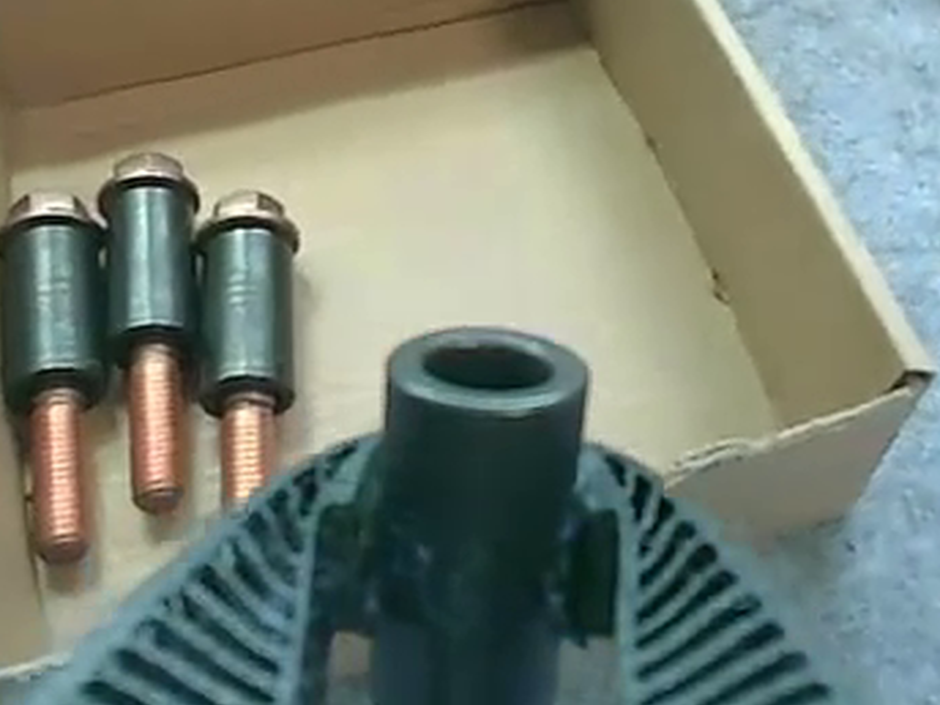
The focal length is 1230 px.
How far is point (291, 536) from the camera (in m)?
0.111
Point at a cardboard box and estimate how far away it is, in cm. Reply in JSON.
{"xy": [506, 113], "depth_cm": 29.1}
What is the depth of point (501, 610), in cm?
11.5
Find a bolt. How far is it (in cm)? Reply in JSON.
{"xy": [247, 247], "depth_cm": 24.2}
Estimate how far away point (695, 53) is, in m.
0.249
